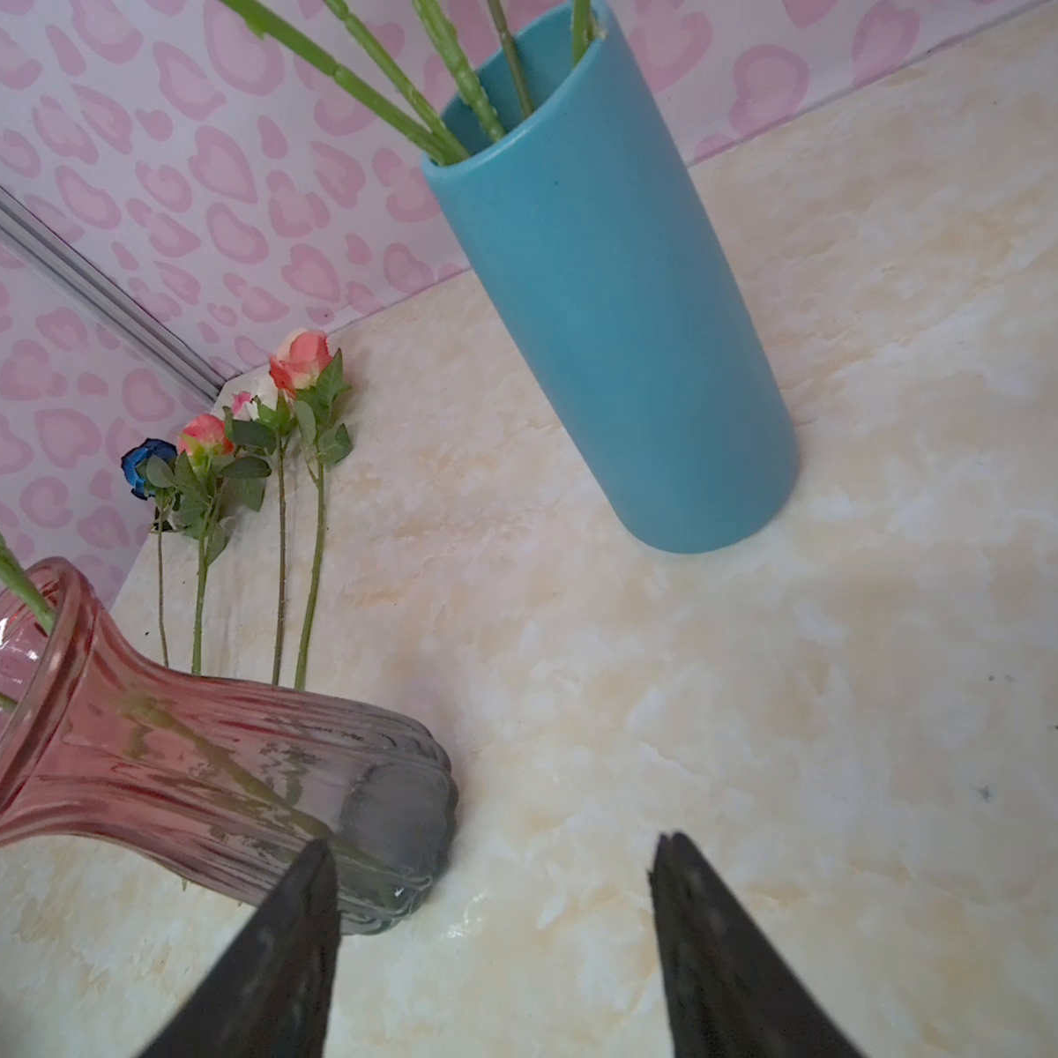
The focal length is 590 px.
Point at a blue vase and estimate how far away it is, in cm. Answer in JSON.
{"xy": [576, 214], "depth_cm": 18.2}
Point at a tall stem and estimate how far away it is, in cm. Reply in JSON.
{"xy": [316, 472], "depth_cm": 58.4}
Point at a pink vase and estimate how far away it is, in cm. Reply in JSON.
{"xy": [193, 769], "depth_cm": 22.4}
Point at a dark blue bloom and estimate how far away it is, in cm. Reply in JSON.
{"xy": [152, 446], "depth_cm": 69.4}
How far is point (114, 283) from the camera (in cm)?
78.7
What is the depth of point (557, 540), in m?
0.37
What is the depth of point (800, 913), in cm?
22.2
